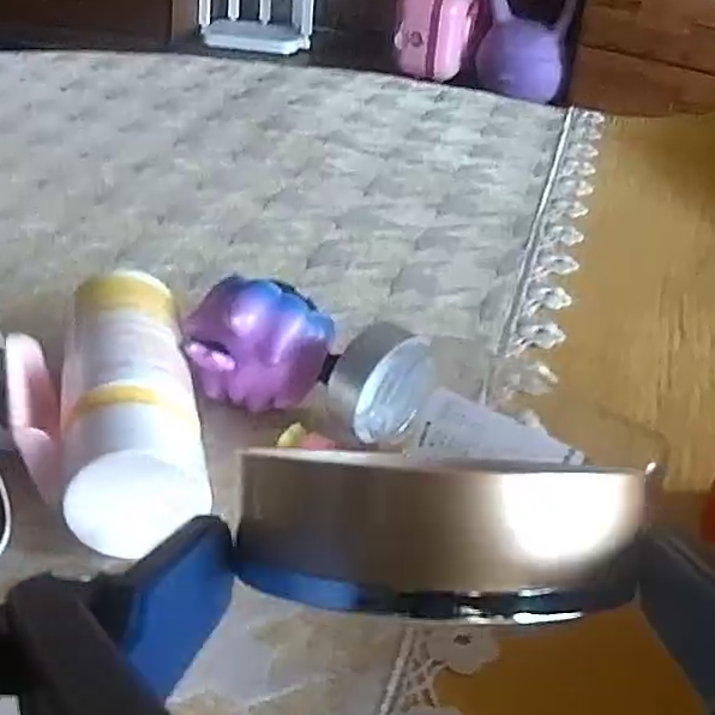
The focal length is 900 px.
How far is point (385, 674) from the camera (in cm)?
23.4
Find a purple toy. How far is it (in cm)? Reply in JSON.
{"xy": [259, 341], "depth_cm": 29.9}
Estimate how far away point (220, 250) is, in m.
0.425
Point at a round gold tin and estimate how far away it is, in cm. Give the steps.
Pixel: (445, 521)
Edge pixels: (436, 618), (445, 461)
Size in pixels = √((445 − 436)² + (618 − 461)²) = 157 px
Real size ≈ 2.1 cm
Depth = focal length × real size / size in pixels = 900 × 2.1 / 157 = 12.0 cm
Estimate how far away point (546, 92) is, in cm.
163.5
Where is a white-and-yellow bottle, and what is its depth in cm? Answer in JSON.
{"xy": [127, 407], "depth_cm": 24.9}
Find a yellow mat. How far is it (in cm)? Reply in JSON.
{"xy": [703, 251], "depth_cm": 49.1}
